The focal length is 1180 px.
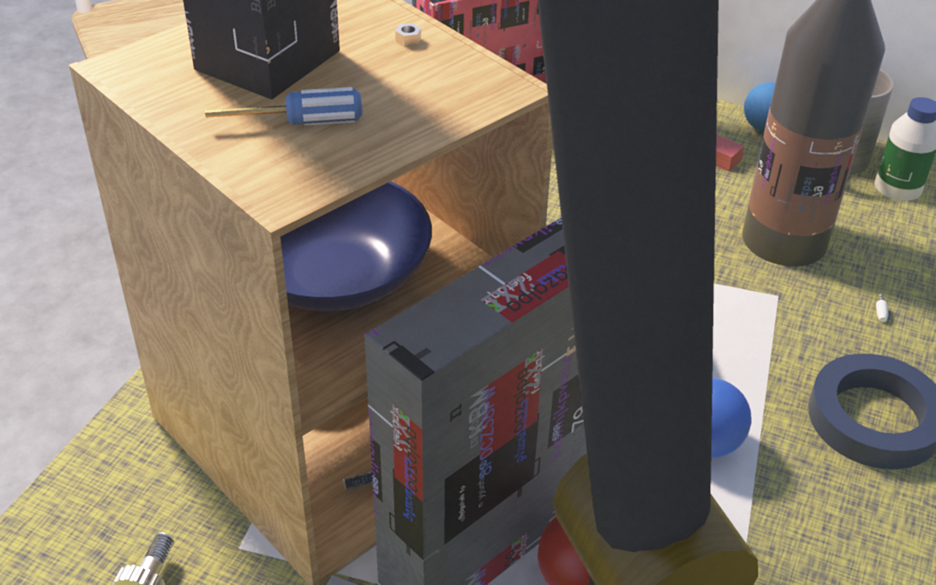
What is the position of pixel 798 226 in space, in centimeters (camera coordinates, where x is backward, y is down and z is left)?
(-115.9, -6.5, -32.5)

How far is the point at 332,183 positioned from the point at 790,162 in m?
0.57

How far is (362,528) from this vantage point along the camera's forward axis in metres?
0.94

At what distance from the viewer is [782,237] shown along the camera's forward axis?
1172 mm

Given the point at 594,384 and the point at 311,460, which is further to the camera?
the point at 311,460

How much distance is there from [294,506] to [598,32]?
520 mm

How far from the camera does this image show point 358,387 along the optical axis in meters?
0.81

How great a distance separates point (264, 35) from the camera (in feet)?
2.41

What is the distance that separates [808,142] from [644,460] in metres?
0.59

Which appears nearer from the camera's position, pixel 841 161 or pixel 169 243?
pixel 169 243

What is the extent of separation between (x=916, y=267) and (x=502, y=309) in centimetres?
63.3

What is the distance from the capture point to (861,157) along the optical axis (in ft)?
4.26

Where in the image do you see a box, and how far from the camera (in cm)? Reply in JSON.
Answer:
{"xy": [474, 417], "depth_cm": 75.7}

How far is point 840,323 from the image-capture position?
3.713 feet

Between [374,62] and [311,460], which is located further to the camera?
[311,460]

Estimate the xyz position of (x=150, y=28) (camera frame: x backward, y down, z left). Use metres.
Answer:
(-2.236, -0.502, 0.603)

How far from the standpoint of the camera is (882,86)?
1290 mm

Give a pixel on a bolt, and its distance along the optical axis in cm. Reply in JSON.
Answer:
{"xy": [148, 564], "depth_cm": 88.2}

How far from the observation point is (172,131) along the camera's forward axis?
0.74 meters
